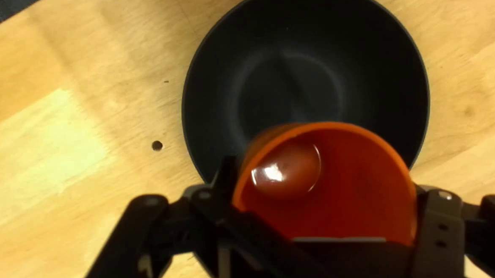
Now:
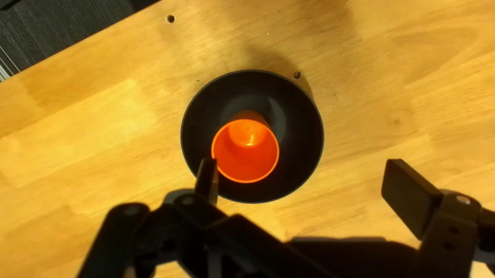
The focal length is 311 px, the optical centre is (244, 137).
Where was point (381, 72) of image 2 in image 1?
[434, 40]
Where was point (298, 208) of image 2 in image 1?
hidden
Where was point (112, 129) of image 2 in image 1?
[35, 175]
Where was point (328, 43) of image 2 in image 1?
hidden
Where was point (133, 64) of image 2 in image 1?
[62, 67]
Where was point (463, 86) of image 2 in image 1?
out of view
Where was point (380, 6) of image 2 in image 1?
out of view
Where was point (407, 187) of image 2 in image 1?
on the gripper
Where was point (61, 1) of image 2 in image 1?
hidden
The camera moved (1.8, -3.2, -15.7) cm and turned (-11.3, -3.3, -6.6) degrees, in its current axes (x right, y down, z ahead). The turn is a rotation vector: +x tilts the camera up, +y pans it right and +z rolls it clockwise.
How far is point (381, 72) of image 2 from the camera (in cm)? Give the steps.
In image 1: (434, 40)
Lens distortion: small
With the camera's turn undone = (434, 40) rotated by (11.3, 3.3, 6.6) degrees = (492, -11)
Shift in x = 492 − 381 = 111 px
Pixels from centre = 492 − 244 = 248 px
Depth = (focal length × move right − pixels from centre × move ahead) ÷ shift = (311 × 1.8 − 248 × (-15.7)) ÷ 111 = (559.8 − (-3893.6)) ÷ 111 = 4453.4 ÷ 111 = 40.1 cm
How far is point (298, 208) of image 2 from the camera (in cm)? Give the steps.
In image 1: hidden, so can't triangulate
Depth ≈ 47.9 cm
